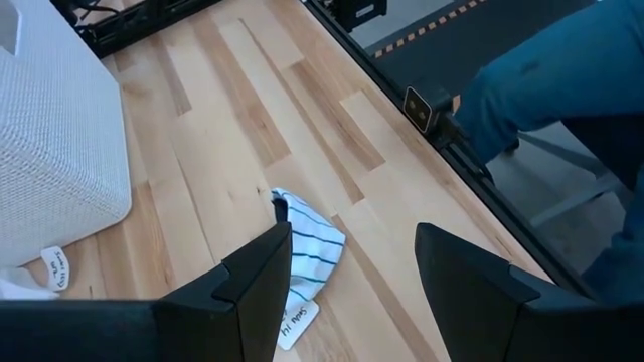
1. Could you estimate how far the cloth seen at (318, 239) is from the fingertips of the gripper?
0.21 meters.
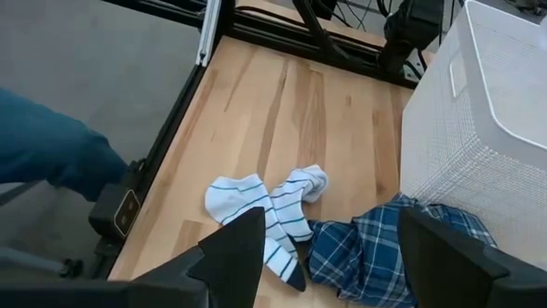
2. Could you estimate how far the plaid garment seen at (354, 254) is from the fingertips of the gripper?
0.24 meters.
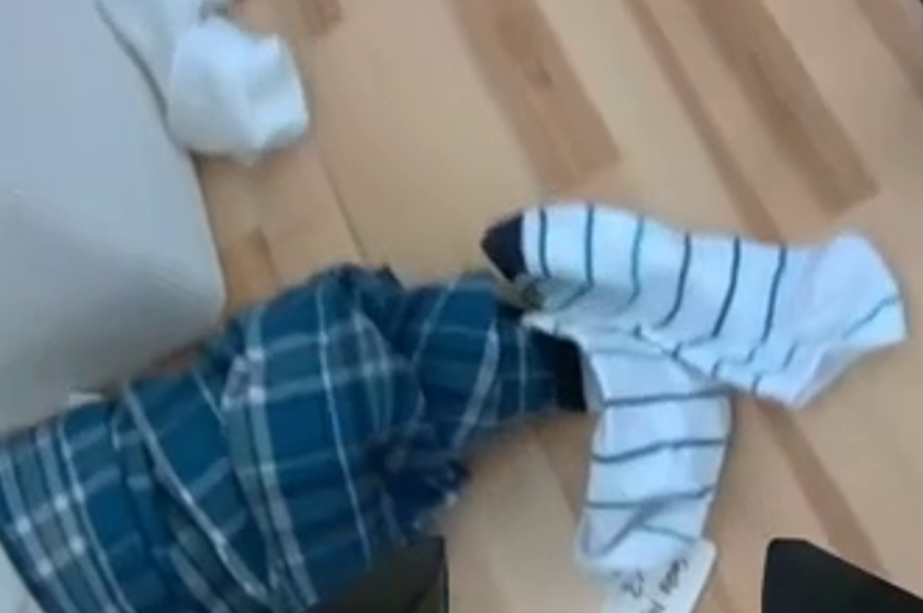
3. Could you estimate how far the blue plaid garment seen at (202, 502) is from the fingertips of the gripper?
0.25 meters.
